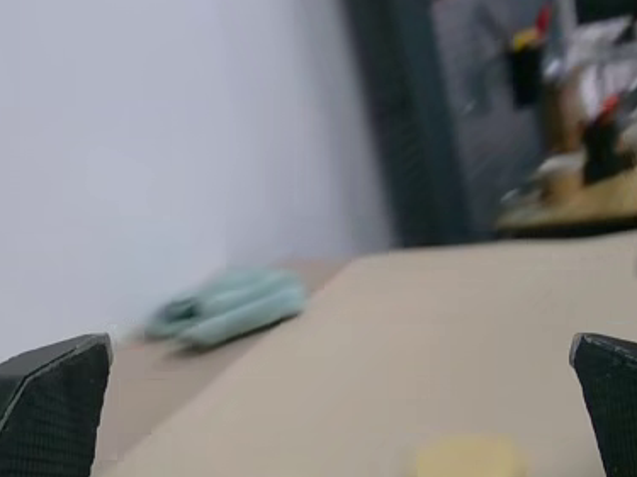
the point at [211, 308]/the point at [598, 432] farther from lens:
the point at [211, 308]
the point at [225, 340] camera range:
0.656 m
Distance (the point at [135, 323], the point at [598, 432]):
0.706 m
